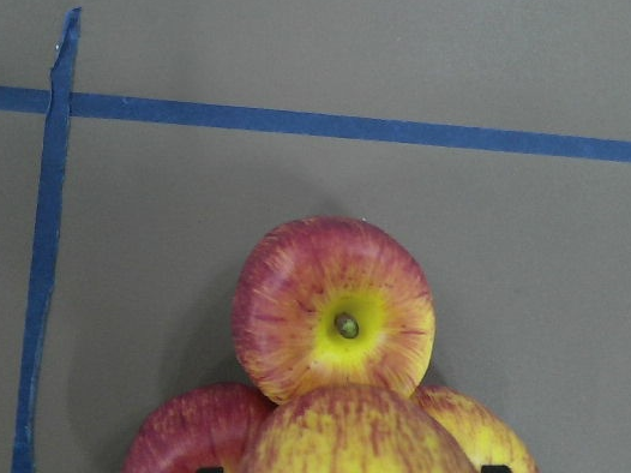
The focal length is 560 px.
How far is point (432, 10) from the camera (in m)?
0.24
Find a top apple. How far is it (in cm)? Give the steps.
Pixel: (334, 307)
Endpoints: (232, 313), (432, 303)
Apparent span = sqrt((432 - 232)^2 + (313 - 303)^2) = 200 px
Actual span ≈ 6.4 cm
Distance from the camera = focal length * actual span / apparent span = 560 * 6.4 / 200 = 17.9 cm
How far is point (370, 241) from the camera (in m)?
0.18
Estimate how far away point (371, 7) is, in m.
0.24
